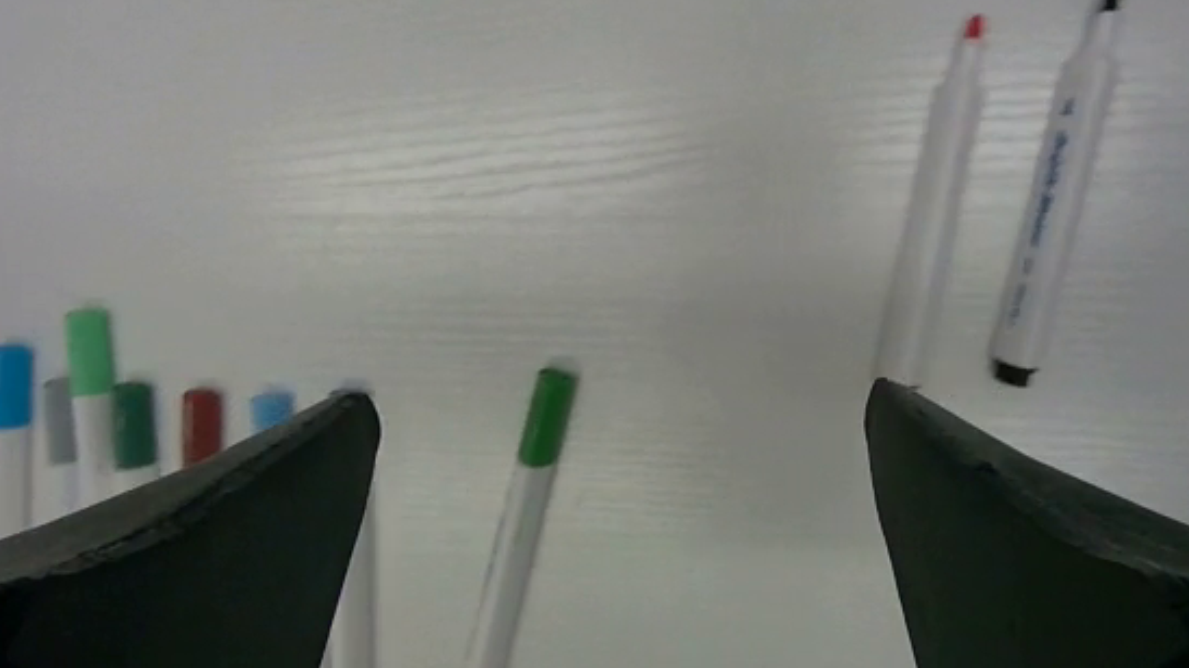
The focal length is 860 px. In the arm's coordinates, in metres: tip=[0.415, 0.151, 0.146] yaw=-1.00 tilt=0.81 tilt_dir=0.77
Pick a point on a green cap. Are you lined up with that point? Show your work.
Green cap: pixel (87, 324)
Where the gripper would land if it went straight down: (711, 326)
Gap right in the image: about -0.224 m
Gap up in the image: about -0.001 m
Image right, in the arm's axes = (cos(yaw), sin(yaw)) = (cos(-1.00), sin(-1.00)) = (0.540, -0.841)
Image up, in the arm's axes = (-sin(yaw), cos(yaw)) = (0.841, 0.540)
Move = gap right * image right + gap up * image up = -0.224 * (0.540, -0.841) + (-0.001) * (0.841, 0.540) = (-0.122, 0.188) m
Goal = tip + move = (0.415, 0.151) + (-0.122, 0.188) = (0.293, 0.339) m
Length of the move = sqrt((-0.122)^2 + 0.188^2) = 0.224 m
Lined up (within 0.02 m)? 0.224 >= 0.02, so no
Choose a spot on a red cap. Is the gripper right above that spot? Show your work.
Red cap: pixel (202, 408)
Where the gripper would land if it went straight down: (711, 326)
Gap right in the image: about -0.180 m
Gap up in the image: about -0.031 m
Image right, in the arm's axes = (cos(yaw), sin(yaw)) = (cos(-1.00), sin(-1.00)) = (0.540, -0.841)
Image up, in the arm's axes = (-sin(yaw), cos(yaw)) = (0.841, 0.540)
Move = gap right * image right + gap up * image up = -0.180 * (0.540, -0.841) + (-0.031) * (0.841, 0.540) = (-0.123, 0.135) m
Goal = tip + move = (0.415, 0.151) + (-0.123, 0.135) = (0.292, 0.286) m
Length of the move = sqrt((-0.123)^2 + 0.135^2) = 0.183 m
Lined up (within 0.02 m)? 0.183 >= 0.02, so no
